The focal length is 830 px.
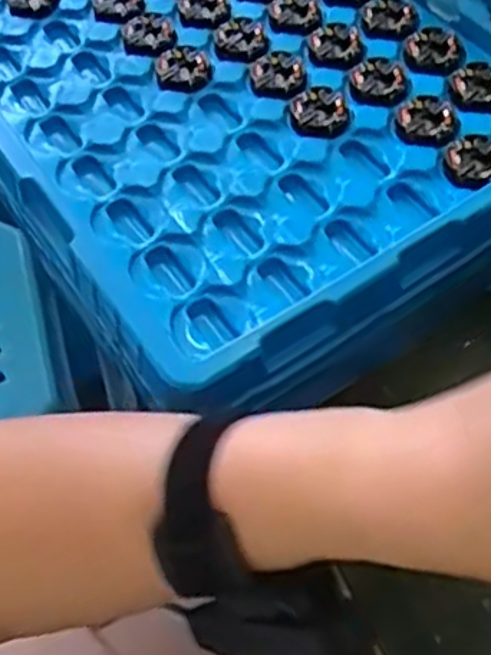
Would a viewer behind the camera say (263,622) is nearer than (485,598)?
Yes

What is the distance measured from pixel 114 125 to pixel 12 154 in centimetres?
5.8

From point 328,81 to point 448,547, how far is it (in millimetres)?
282

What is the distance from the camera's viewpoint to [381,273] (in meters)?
0.367

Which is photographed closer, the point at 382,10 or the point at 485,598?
the point at 485,598

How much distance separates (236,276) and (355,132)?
0.110 metres

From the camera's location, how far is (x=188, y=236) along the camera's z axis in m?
0.402

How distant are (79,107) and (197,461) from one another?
255 millimetres

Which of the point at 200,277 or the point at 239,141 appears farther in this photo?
the point at 239,141

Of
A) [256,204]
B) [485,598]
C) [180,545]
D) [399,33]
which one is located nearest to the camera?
[180,545]

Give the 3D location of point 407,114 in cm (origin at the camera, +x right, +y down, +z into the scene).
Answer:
(8.5, -11.2, 43.0)

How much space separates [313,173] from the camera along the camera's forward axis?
42.2 centimetres

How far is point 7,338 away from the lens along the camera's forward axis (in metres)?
0.809

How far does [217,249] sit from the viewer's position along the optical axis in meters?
0.400

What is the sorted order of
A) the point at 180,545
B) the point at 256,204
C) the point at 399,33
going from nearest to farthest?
the point at 180,545, the point at 256,204, the point at 399,33

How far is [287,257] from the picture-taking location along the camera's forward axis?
394mm

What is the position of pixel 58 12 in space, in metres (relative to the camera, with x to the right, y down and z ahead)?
(-0.115, -0.194, 0.498)

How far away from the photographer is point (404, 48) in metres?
0.457

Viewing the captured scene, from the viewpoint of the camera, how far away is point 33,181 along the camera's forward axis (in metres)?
0.410

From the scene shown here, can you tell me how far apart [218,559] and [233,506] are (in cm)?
2.0

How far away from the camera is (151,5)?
49.0 centimetres

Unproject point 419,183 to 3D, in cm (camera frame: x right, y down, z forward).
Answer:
(8.7, -7.2, 41.0)

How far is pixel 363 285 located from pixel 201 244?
8.5cm
